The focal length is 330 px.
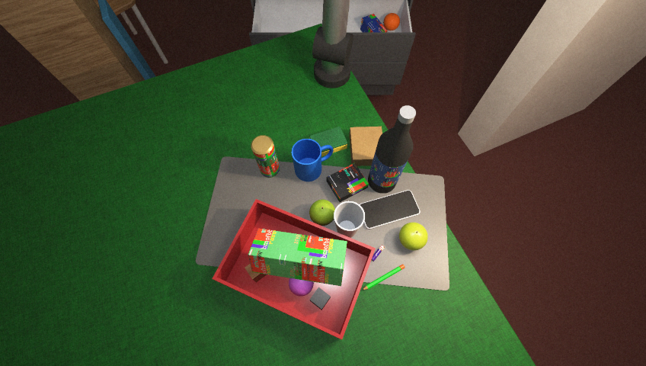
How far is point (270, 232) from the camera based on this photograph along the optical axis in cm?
72.3

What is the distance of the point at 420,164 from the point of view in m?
1.920

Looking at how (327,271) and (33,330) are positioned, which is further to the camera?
(33,330)

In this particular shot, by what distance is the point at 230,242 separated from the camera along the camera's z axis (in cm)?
82.5

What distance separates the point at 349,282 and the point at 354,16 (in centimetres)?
138.2

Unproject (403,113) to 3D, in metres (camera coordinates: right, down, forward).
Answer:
(0.148, -0.127, 0.618)

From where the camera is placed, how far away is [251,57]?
107.7 cm

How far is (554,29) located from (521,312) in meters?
1.236

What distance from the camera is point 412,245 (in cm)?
77.2

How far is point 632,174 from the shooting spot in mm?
1890

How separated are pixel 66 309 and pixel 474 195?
179.3 centimetres

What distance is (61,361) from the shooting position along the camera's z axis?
2.367ft

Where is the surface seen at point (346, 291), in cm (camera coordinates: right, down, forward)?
(5.6, 25.1, 77.4)

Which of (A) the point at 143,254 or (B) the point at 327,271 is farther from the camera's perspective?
(A) the point at 143,254

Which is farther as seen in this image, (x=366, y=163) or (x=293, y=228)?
(x=366, y=163)

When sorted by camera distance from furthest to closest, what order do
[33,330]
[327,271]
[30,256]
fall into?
1. [30,256]
2. [33,330]
3. [327,271]

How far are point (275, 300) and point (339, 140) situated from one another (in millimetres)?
439

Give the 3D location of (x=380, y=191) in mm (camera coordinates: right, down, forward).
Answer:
(149, 21, 866)

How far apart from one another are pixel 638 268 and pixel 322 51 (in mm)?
1920

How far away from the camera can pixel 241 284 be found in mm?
781

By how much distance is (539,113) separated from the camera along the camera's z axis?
69.32 inches

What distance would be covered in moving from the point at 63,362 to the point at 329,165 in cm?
74.9

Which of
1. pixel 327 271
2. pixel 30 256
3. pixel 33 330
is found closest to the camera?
pixel 327 271
